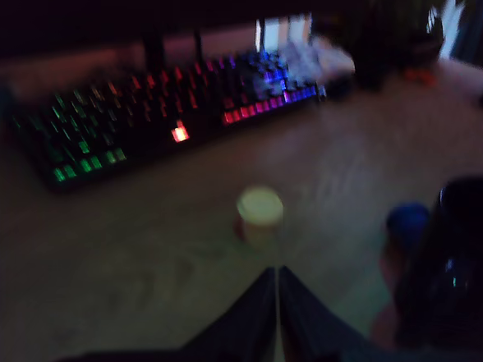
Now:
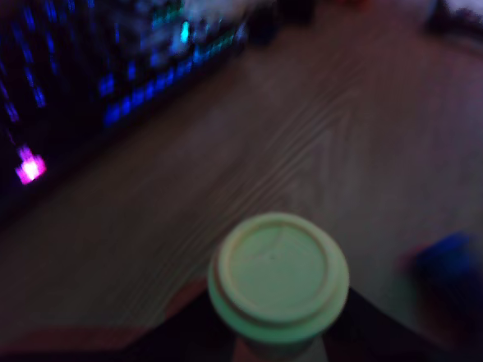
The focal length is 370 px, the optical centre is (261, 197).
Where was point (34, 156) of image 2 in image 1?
[183, 127]
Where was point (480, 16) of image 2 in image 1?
out of view
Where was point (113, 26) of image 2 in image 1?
[241, 76]
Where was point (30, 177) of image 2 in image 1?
[180, 140]
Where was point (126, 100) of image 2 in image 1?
[238, 113]
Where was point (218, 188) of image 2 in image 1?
[278, 168]
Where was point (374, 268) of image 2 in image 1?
[363, 225]
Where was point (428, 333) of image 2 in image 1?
[385, 263]
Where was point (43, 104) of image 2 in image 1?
[195, 107]
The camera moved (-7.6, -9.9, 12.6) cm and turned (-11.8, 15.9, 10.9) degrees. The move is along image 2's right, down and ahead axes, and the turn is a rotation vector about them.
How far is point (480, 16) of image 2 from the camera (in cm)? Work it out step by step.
Same point in image 1: out of view, so can't triangulate
Estimated depth ~ 44.8 cm
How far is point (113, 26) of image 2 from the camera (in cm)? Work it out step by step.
Same point in image 1: (241, 76)
Lens distortion: small
Corrected for the turn = (241, 76) rotated by (11.8, -15.9, -10.9) degrees = (91, -10)
Disparity in y = -10 - 26 = -36 px
Pixels from centre = -10 - 197 = -207 px
Depth = (focal length * move down - pixels from centre * move ahead) / disparity = (370 * (-9.9) - (-207) * 12.6) / (-36) = (-3663 - (-2608.2)) / (-36) = -1054.8 / (-36) = 29.3 cm
